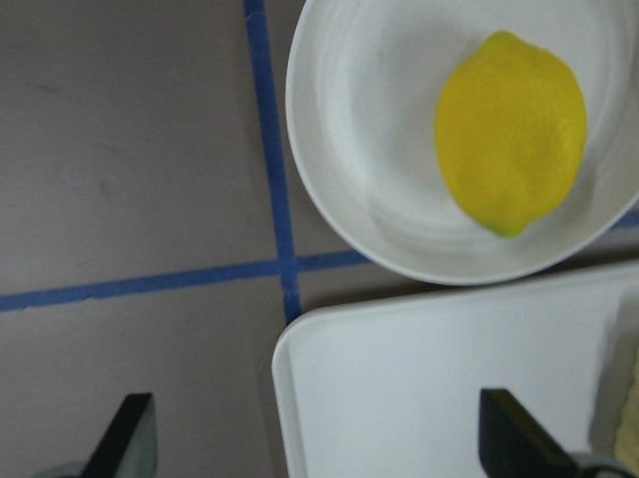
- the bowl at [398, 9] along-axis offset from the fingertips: 11 cm
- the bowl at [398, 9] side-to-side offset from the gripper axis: right: 5 cm
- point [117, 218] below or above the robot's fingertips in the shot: above
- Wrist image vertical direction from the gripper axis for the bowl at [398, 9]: up
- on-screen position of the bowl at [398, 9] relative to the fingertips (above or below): above
